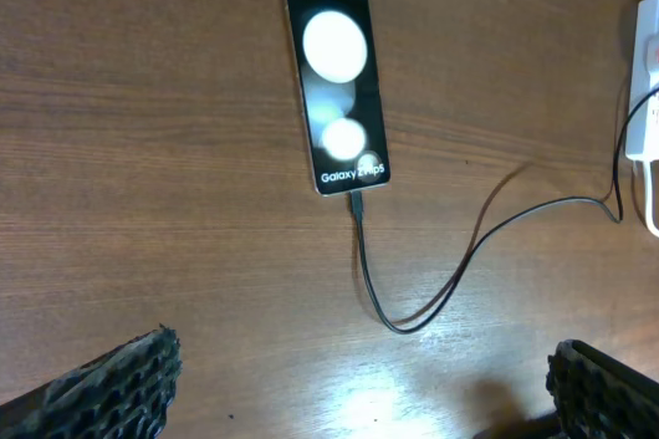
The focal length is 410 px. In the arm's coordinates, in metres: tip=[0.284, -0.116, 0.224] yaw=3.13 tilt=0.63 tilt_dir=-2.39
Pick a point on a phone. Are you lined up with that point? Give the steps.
Phone: pixel (328, 14)
Going straight down, the gripper lands at: (224, 247)
Error right in the picture ≈ 0.077 m
Error up in the picture ≈ 0.187 m
Picture right, in the arm's axes = (cos(yaw), sin(yaw)) = (cos(3.13), sin(3.13)) = (-1.000, 0.012)
Picture up, in the arm's axes = (-sin(yaw), cos(yaw)) = (-0.012, -1.000)
Move = error right · picture right + error up · picture up = 0.077 · (-1.000, 0.012) + 0.187 · (-0.012, -1.000) = (-0.079, -0.186) m
Target = tip + move = (0.284, -0.116) + (-0.079, -0.186) = (0.205, -0.302) m
Length of the move = √((-0.079)² + (-0.186)²) = 0.202 m
Lined up (within 0.02 m)? 0.202 ≥ 0.02, so no
